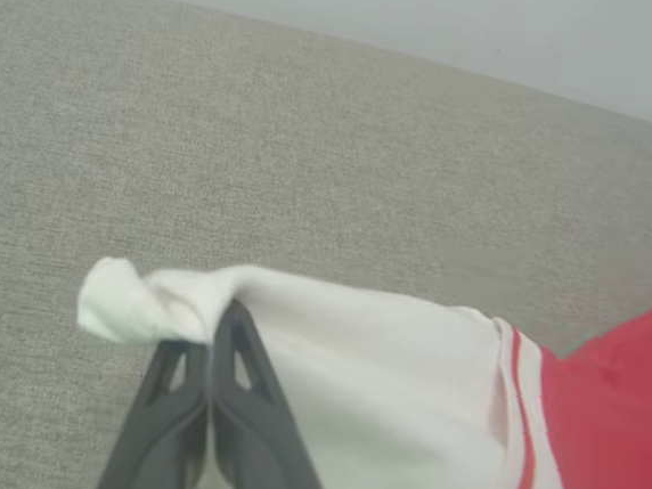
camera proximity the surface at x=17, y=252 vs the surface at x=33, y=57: The surface at x=17, y=252.
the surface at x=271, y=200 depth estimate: 10.0 inches.
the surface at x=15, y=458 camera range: 5.7 inches.
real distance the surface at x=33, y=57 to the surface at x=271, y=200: 6.1 inches.
